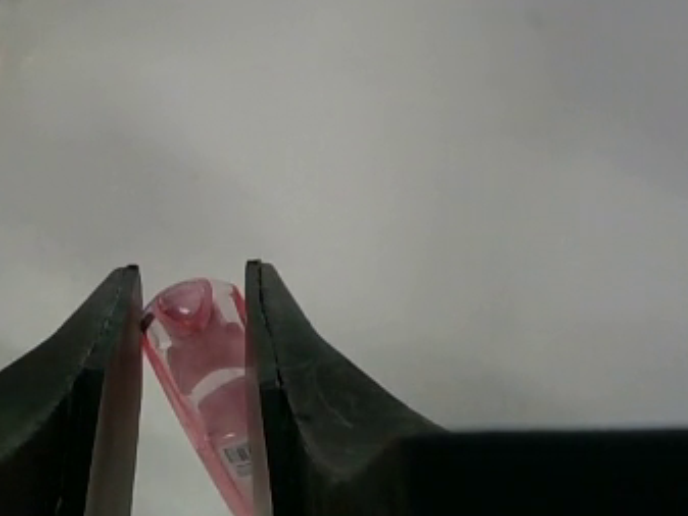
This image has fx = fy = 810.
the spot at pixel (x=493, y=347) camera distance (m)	0.295
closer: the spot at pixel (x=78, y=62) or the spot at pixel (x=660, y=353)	spot at pixel (x=660, y=353)
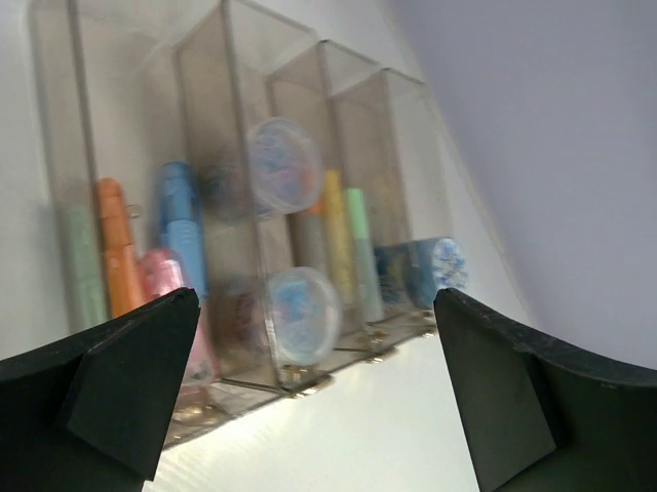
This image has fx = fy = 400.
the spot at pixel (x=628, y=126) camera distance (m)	0.476
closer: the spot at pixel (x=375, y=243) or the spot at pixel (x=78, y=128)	spot at pixel (x=78, y=128)
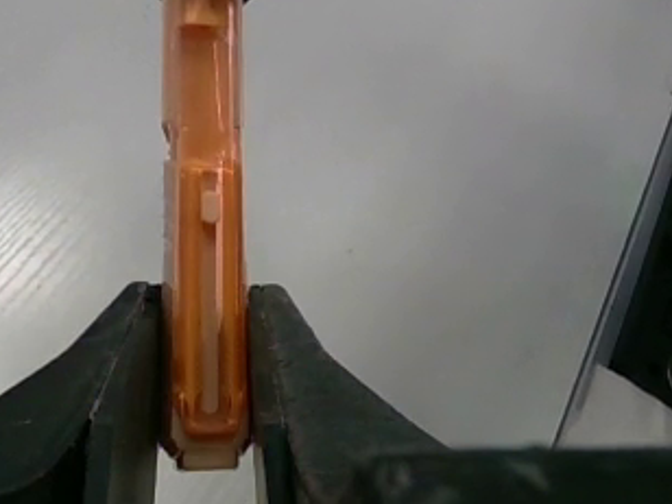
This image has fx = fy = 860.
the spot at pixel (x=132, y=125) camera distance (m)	0.364
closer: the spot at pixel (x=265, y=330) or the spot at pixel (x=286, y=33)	spot at pixel (x=265, y=330)
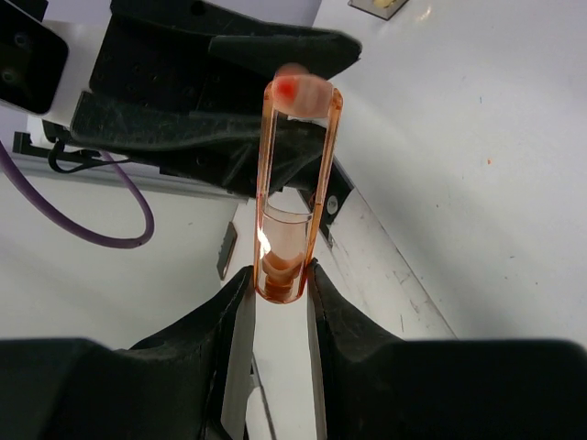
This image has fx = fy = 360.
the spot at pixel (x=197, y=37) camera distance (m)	0.164
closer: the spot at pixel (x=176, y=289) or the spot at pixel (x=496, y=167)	spot at pixel (x=496, y=167)
